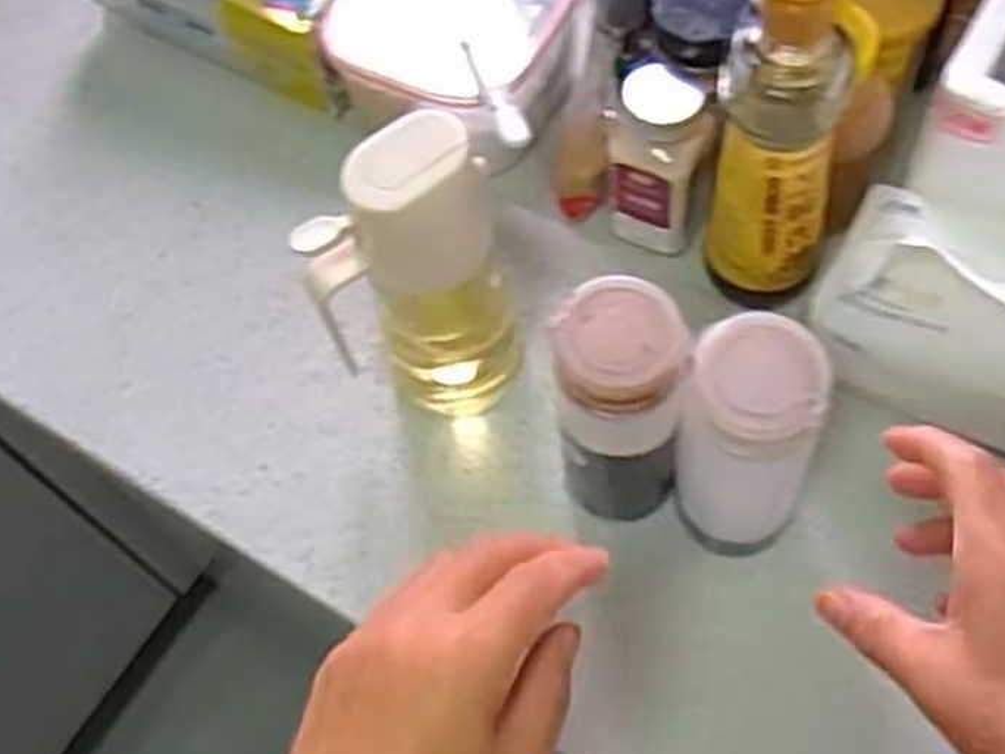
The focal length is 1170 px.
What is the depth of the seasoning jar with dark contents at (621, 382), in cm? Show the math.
Edge pixels: (620, 274), (620, 520)
Actual size ≈ 11.9 cm
Size in the image = 520 − 274 = 246 px
Depth = focal length × actual size / size in the image = 1170 × 11.9 / 246 = 56.6 cm
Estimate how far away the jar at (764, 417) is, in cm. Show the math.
Edge pixels: (776, 312), (716, 551)
Actual size ≈ 11.5 cm
Size in the image = √((776 − 716)² + (551 − 312)²) = 246 px
Depth = focal length × actual size / size in the image = 1170 × 11.5 / 246 = 54.7 cm
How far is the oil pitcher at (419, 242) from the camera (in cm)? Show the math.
Edge pixels: (407, 113), (470, 415)
Actual size ≈ 15.6 cm
Size in the image = √((470 − 407)² + (415 − 113)²) = 309 px
Depth = focal length × actual size / size in the image = 1170 × 15.6 / 309 = 59.1 cm
